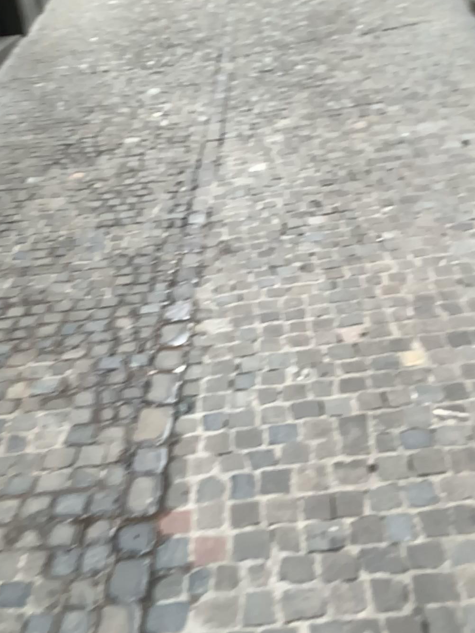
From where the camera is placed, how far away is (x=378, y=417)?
7.82ft

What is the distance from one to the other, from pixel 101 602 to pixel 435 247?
6.84 ft

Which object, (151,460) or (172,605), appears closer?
(172,605)

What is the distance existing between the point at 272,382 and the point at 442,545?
0.90m

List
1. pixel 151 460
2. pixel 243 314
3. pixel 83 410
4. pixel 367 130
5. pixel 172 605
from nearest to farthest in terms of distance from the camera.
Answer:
pixel 172 605 → pixel 151 460 → pixel 83 410 → pixel 243 314 → pixel 367 130

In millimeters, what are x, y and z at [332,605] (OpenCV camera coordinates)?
(228, 690, 1823)

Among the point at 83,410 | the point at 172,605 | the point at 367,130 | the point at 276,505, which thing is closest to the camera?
the point at 172,605

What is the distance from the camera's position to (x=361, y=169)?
425 cm

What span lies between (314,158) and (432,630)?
10.7 ft

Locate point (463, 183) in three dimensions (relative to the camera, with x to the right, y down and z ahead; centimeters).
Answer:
(119, -70, 385)

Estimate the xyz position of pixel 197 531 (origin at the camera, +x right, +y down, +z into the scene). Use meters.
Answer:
(-0.11, 0.59, 2.10)

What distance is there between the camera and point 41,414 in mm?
2688

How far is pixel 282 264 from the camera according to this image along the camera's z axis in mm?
3392

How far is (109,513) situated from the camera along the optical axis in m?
2.22

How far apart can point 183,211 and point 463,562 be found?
2675 mm

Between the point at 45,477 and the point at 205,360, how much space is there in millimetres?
733

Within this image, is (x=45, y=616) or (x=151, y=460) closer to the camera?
(x=45, y=616)

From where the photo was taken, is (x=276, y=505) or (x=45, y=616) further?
(x=276, y=505)

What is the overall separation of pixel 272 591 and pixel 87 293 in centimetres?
191

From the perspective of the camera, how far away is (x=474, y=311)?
280 centimetres

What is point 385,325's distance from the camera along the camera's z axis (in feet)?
9.28

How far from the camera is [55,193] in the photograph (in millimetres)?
4602

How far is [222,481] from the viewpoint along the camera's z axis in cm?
225
